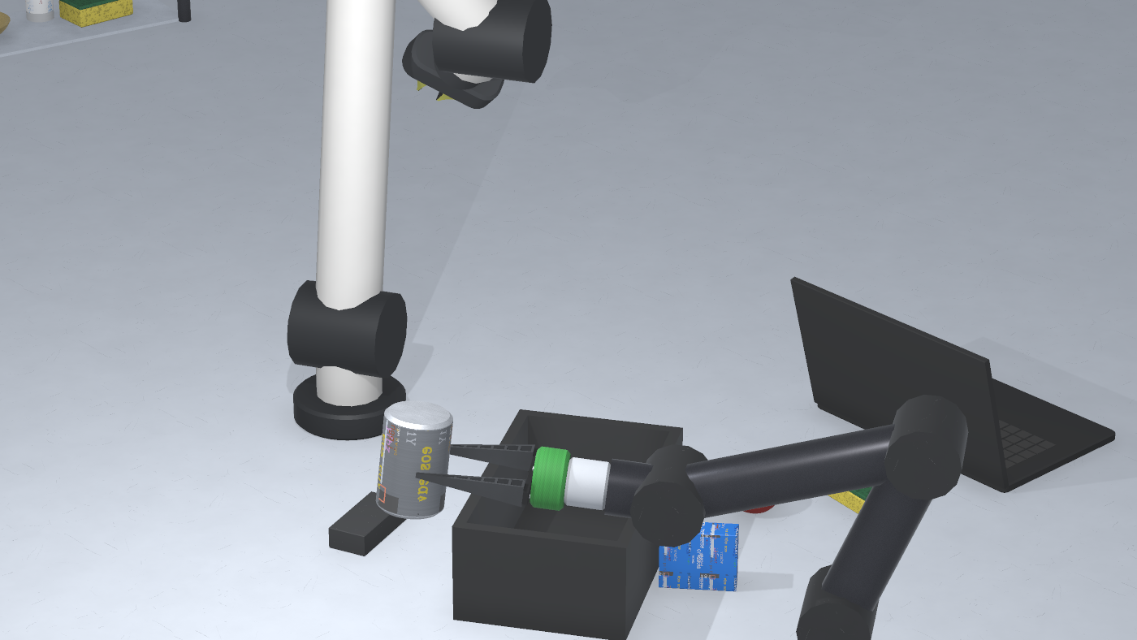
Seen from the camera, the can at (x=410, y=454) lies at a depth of 3.4 m.
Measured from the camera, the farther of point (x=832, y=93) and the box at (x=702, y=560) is point (x=832, y=93).
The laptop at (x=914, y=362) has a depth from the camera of 3.9 m.
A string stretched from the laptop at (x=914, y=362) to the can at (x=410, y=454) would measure 0.8 m.
